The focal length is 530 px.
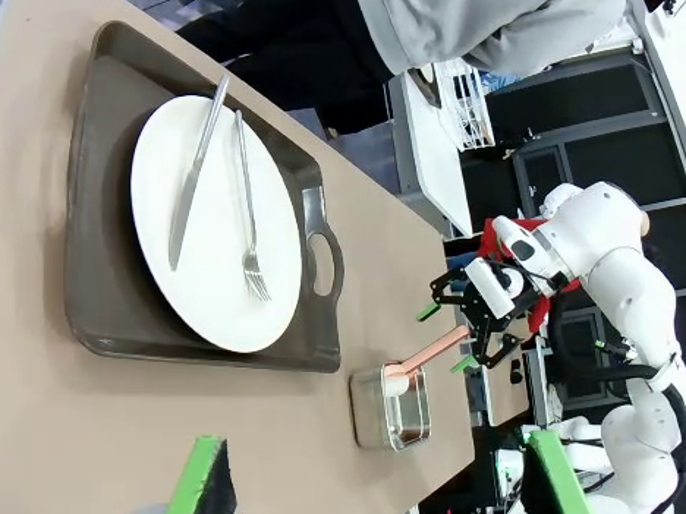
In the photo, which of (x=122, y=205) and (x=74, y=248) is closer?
(x=74, y=248)

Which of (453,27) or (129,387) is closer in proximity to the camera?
(129,387)

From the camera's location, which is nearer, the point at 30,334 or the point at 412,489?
the point at 30,334

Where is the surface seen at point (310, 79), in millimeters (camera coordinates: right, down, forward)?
(-73, -384, 1110)

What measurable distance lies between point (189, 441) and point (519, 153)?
4945 millimetres

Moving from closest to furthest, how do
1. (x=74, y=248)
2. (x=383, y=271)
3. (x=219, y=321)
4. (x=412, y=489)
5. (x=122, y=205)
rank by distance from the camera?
(x=74, y=248) < (x=122, y=205) < (x=219, y=321) < (x=412, y=489) < (x=383, y=271)

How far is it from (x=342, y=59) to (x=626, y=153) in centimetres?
422.0

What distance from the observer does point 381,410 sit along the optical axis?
0.670m

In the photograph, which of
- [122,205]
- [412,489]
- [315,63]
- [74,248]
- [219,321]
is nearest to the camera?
[74,248]

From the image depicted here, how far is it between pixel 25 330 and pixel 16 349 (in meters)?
0.015

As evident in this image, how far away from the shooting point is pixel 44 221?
34.2 centimetres

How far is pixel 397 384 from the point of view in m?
0.739

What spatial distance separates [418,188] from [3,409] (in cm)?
125.0

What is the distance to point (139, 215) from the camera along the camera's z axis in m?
0.404

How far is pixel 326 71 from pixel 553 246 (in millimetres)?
662

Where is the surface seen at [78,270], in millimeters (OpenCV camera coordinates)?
(-195, 7, 361)

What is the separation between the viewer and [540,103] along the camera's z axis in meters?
4.831

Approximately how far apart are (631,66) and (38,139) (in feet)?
17.621

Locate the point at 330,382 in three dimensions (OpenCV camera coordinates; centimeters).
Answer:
(-1.7, 16.0, 66.4)

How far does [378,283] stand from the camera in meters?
0.894

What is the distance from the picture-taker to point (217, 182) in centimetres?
52.2

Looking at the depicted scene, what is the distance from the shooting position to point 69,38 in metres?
0.386

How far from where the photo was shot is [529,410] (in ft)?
10.030
